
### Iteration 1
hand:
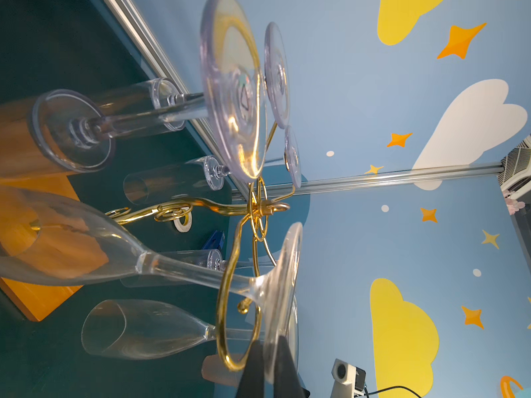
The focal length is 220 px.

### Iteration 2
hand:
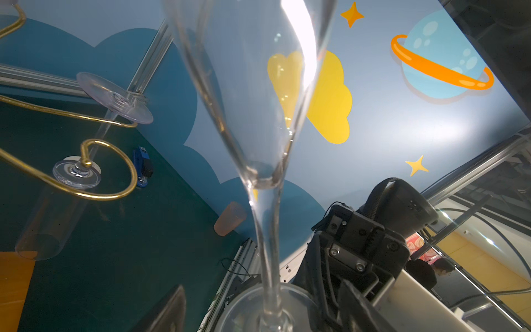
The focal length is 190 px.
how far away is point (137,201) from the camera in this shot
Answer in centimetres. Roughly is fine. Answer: I'd say 53 cm.
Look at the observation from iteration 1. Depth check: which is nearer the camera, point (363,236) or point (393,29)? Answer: It's point (393,29).
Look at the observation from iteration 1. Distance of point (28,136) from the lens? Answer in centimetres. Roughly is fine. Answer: Approximately 13 cm.
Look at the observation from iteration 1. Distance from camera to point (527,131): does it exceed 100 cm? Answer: No.
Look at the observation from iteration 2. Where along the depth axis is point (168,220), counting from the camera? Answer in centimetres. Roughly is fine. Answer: It's roughly 57 cm from the lens.
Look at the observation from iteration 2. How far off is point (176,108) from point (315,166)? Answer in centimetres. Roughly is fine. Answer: Estimated: 58 cm.
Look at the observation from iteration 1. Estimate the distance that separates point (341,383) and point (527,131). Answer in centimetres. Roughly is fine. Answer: 78 cm or so.
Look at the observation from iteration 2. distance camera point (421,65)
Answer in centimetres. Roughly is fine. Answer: 56 cm, roughly.
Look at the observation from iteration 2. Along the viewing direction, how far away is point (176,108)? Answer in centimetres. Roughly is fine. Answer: Point (176,108) sits about 73 cm away.
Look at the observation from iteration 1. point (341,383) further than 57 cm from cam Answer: No.
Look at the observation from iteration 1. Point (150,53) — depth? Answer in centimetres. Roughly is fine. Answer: The depth is 45 cm.
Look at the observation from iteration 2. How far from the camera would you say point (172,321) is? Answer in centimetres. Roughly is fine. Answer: It's 7 cm away.
